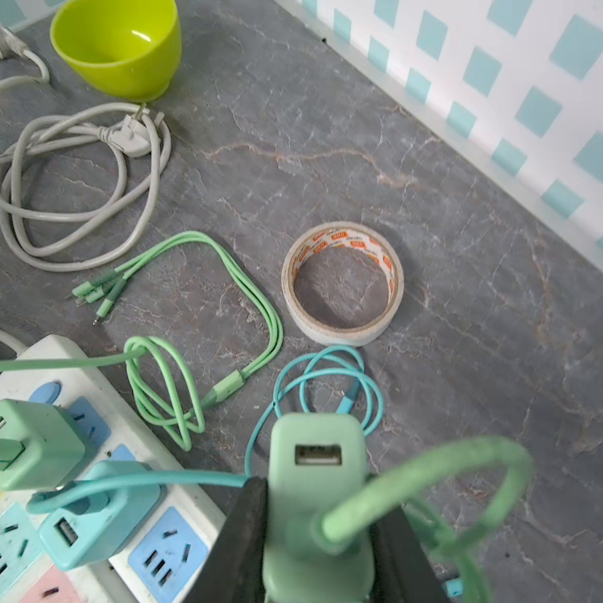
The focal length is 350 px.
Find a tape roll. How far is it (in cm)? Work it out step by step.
Location: (349, 235)
Edge pixels: (339, 343), (346, 221)
Apparent size = sqrt((346 - 339)^2 + (343 - 221)^2) = 122 px
Physical size ≈ 9.2 cm
Depth = focal length * physical size / apparent size = 350 * 9.2 / 122 = 26.4 cm
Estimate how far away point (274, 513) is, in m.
0.081
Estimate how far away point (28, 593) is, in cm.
19.2
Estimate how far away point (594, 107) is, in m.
0.266
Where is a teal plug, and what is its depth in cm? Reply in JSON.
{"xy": [86, 530], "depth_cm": 16.4}
